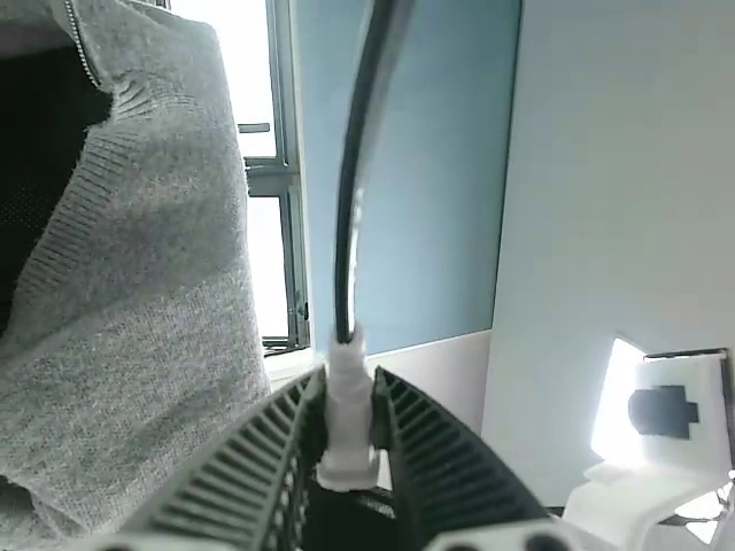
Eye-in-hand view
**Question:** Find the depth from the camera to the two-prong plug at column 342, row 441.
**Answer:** About 12 centimetres

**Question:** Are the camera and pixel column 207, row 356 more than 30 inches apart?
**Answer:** Nope

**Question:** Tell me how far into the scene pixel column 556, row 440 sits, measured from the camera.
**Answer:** About 247 centimetres

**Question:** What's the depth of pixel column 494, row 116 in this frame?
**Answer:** About 233 centimetres

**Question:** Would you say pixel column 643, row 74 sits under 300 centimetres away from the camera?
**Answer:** Yep

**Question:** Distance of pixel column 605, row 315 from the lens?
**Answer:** About 206 centimetres

